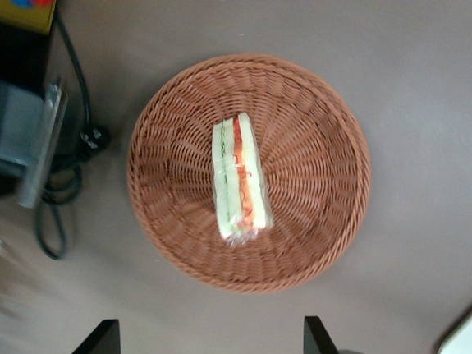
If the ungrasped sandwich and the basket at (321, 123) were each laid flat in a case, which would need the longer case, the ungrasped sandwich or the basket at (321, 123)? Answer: the basket
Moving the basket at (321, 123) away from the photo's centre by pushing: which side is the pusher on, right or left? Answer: left
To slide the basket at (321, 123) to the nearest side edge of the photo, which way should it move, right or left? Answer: right
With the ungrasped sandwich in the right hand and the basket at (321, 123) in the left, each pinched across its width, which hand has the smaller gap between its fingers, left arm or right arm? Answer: right arm
